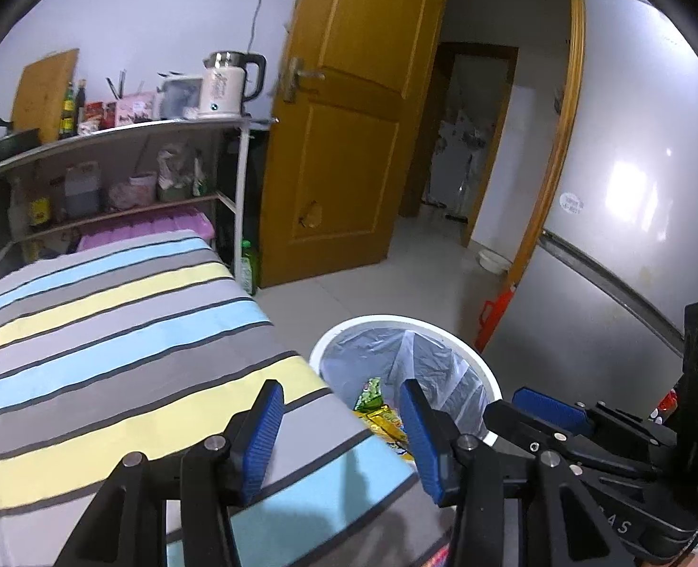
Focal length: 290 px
1. Would you say the yellow door at x=346, y=136 sits under 70 cm away from the camera? Answer yes or no.
No
2. Is the kettle at x=228, y=88 less than 30 cm out from the lens? Answer yes or no.
No
3. Depth-wise, how much farther is the shelf rack at x=109, y=178 than the white trash bin at x=481, y=364? (Unit: cm)
Approximately 50.1 cm
4. How far into the scene is the table at x=109, y=339, counting from the camera? (Unit: cm)
Approximately 21.7 cm
5. I need to know which is nearer the camera, the spot at pixel x=264, y=185 or the spot at pixel x=248, y=88.
The spot at pixel x=248, y=88
